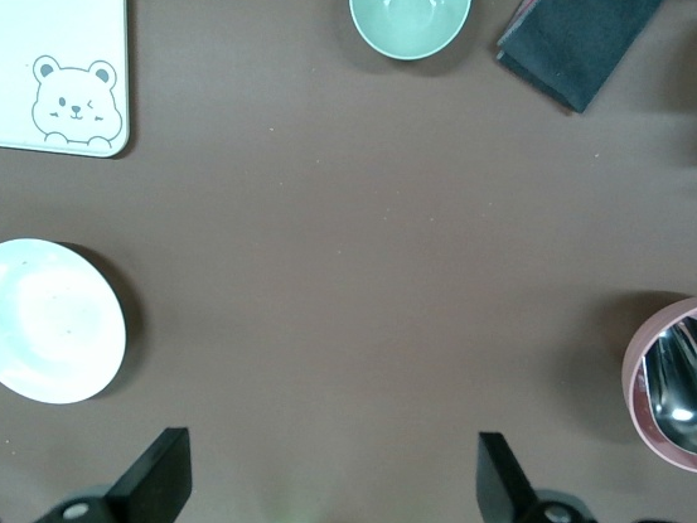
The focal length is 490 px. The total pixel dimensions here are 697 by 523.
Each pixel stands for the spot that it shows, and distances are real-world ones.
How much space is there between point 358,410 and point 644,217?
0.422 metres

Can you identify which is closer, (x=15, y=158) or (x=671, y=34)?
(x=671, y=34)

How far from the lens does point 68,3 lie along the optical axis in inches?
22.72

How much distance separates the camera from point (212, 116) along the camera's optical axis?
23.06 inches

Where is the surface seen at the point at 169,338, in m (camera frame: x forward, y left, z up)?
(0.661, 0.239, -0.103)

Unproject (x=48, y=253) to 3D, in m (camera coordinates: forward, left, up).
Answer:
(0.630, 0.380, 0.010)

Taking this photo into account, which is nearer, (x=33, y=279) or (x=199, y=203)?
(x=199, y=203)

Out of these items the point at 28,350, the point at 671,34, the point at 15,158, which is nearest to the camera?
the point at 671,34

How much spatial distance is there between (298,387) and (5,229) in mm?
439

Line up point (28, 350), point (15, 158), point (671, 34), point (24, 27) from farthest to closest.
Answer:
point (28, 350), point (15, 158), point (24, 27), point (671, 34)

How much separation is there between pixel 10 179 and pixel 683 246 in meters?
0.830

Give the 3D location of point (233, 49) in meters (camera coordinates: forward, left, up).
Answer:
(0.565, 0.131, 0.243)

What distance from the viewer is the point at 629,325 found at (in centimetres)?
56.9

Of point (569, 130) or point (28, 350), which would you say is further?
point (28, 350)

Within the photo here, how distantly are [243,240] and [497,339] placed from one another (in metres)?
0.338

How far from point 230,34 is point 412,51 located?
211mm

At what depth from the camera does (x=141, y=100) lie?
23.37 inches

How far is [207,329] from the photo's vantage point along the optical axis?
0.649 m

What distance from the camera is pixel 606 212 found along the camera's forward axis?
1.787 ft

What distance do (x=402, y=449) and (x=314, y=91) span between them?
1.538 ft

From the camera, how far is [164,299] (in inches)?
25.54

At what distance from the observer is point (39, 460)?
2.418 feet

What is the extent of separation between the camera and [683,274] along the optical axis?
0.547 metres
